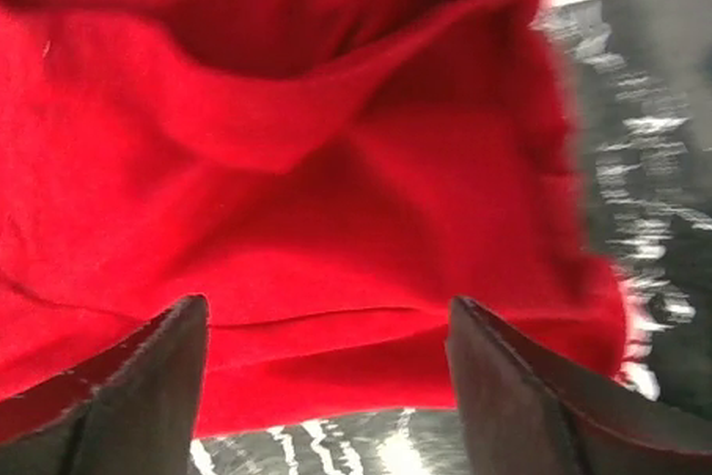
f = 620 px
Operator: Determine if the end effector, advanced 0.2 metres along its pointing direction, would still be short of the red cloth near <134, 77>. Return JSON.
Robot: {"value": false}
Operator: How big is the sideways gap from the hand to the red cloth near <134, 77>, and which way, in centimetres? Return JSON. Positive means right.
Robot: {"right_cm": -6.3}
